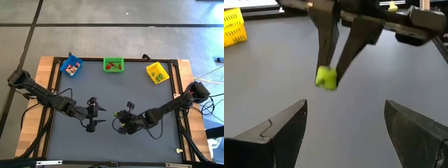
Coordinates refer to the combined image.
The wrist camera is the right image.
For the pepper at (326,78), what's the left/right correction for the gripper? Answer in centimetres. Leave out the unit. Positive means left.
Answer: 1.6
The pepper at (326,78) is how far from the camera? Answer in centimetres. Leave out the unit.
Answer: 16.5
